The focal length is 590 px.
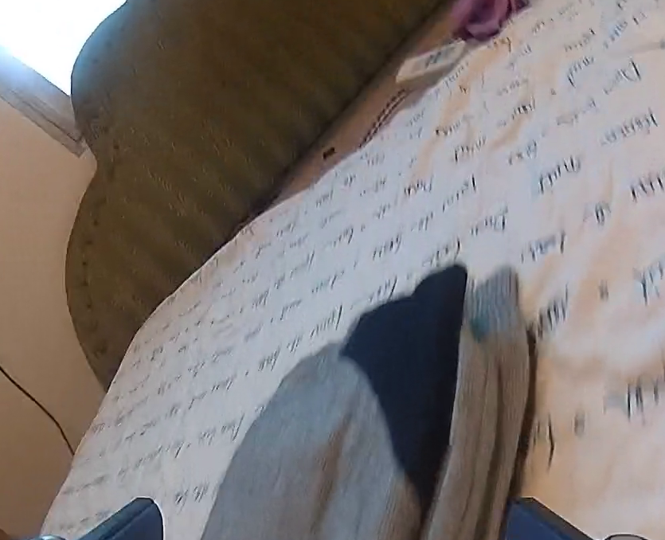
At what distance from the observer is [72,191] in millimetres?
1247

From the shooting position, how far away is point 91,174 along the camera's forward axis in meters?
1.259

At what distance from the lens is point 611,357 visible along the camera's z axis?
22.7cm

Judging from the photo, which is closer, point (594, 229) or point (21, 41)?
point (594, 229)

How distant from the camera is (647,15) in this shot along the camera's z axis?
392 mm

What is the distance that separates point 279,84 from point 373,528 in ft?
4.073

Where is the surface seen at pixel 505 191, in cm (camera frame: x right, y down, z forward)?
(12.2, -5.8, 41.2)

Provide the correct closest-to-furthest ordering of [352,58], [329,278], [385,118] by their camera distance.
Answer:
[329,278] < [385,118] < [352,58]

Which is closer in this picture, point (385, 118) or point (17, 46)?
point (385, 118)

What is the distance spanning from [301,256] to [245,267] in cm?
19.2

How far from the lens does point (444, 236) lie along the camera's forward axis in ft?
1.444

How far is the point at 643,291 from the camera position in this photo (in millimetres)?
238

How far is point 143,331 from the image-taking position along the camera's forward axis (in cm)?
109.8

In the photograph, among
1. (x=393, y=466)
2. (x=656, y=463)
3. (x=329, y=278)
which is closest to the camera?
(x=656, y=463)

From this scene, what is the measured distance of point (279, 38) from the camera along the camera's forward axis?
1317 millimetres

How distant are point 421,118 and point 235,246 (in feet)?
1.242

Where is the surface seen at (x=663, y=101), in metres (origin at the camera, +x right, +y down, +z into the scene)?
(0.203, -0.113, 0.321)

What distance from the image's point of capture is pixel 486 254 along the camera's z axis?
0.373 m

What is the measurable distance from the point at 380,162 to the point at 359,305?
266 millimetres

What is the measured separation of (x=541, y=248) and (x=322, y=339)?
0.693ft

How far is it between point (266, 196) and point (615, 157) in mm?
1067

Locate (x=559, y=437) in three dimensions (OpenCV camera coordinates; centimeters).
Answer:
(9.2, 6.5, 22.1)

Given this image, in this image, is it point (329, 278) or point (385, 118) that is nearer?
point (329, 278)
